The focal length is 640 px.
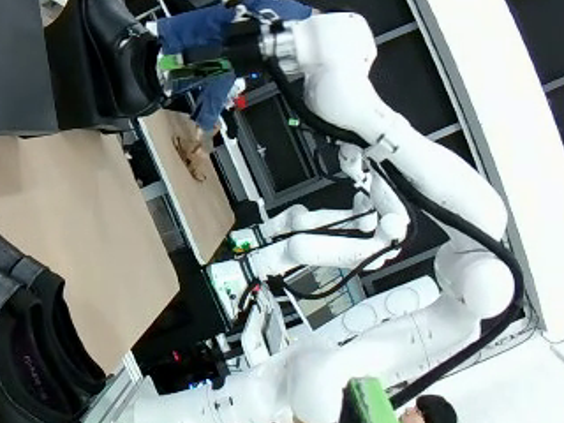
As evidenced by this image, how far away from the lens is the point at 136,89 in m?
0.993

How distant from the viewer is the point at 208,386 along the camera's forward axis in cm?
112.3

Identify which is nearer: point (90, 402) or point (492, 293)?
point (90, 402)

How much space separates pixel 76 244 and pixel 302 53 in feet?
1.497

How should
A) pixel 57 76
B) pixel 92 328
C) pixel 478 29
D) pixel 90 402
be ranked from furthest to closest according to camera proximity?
pixel 478 29, pixel 57 76, pixel 92 328, pixel 90 402

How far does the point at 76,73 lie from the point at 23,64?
264mm

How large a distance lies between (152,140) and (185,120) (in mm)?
769

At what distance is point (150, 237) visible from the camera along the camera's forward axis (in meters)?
1.204

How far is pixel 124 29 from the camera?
38.87 inches

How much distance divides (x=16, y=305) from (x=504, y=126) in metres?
4.695

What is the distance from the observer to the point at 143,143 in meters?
2.081

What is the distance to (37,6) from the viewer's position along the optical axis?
0.735 meters

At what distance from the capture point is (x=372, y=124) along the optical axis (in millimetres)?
945

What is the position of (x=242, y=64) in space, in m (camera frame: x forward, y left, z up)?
(1.027, 0.061, 0.240)

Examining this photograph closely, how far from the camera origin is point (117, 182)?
1135 millimetres

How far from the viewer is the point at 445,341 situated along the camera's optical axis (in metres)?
1.026

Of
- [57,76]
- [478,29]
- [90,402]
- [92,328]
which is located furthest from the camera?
[478,29]

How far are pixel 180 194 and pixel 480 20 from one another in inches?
132.29

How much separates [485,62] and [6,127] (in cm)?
454.7

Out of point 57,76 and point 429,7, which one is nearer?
point 57,76

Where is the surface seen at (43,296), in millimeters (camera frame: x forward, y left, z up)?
(492, 193, -70)

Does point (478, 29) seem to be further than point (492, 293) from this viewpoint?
Yes

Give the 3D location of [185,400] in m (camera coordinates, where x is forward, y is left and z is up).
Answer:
(1.100, 0.165, -0.339)
